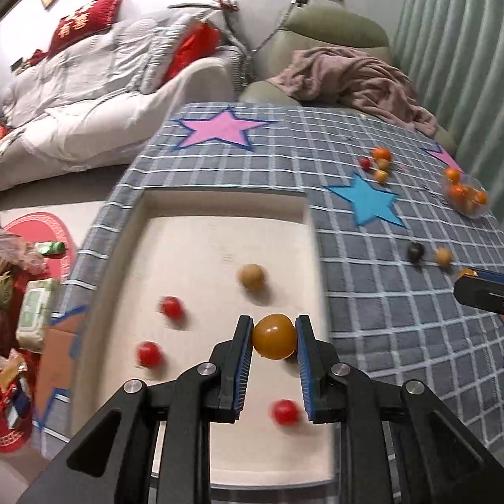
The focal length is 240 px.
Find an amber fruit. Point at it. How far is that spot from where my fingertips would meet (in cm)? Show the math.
Where the fingertips would meet: pixel (274, 323), depth ~ 13.1 cm
Amber fruit: pixel (274, 336), depth ~ 10.8 cm
Ahead = object depth - fingertip depth = 10.8 - 13.1 = -2.3 cm
Right of the fingertips ~ 0.0 cm
Down from the fingertips ~ 0.0 cm
Straight-line distance = sqrt(ahead**2 + right**2 + down**2) = sqrt((-2.3)**2 + 0.0**2 + 0.0**2) = 2.3 cm
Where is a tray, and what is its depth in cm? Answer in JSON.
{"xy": [122, 267], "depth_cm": 22.5}
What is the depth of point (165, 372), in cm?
17.8
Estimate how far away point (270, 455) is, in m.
0.149
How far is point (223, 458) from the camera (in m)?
0.143
